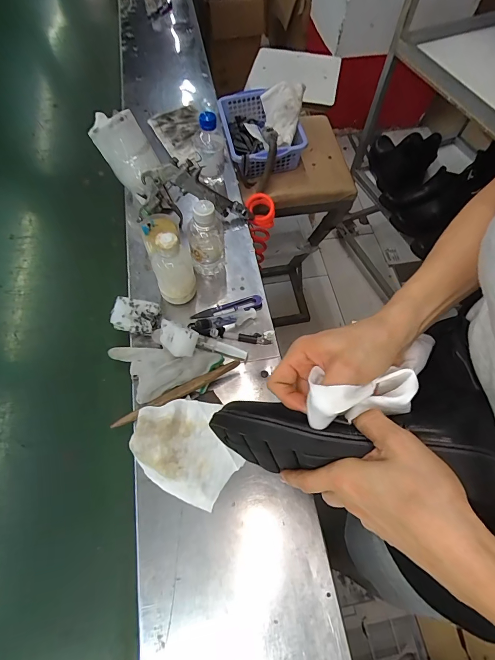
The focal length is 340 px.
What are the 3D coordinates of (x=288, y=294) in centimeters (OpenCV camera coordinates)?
(19.2, -16.7, 160.3)

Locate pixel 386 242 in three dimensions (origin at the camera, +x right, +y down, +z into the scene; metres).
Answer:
(0.689, -0.436, 1.682)

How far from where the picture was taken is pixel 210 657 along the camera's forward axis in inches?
14.78

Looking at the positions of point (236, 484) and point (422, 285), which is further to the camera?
point (236, 484)

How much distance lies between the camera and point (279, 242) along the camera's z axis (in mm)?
1191

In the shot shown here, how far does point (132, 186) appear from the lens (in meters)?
0.64

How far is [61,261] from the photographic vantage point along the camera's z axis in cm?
63.5

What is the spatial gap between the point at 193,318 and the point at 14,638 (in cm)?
46.5

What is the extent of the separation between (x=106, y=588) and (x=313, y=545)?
293 mm

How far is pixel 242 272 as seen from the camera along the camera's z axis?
2.020ft

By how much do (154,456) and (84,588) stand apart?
22.1 centimetres

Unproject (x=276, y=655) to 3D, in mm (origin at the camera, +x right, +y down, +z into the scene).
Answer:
(33, 362, 378)

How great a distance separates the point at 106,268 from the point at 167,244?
24.3cm

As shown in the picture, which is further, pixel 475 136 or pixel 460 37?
pixel 475 136

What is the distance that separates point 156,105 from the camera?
0.87 metres

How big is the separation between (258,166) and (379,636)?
135.4cm

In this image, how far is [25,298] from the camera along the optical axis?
0.61 m

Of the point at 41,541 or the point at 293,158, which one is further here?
the point at 293,158

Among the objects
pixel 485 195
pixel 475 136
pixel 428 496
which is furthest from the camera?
pixel 475 136

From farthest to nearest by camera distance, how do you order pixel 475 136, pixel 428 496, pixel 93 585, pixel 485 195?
pixel 475 136 → pixel 93 585 → pixel 485 195 → pixel 428 496

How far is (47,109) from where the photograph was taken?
2.894ft

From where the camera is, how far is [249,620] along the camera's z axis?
0.39m

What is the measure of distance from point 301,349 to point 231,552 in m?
0.30
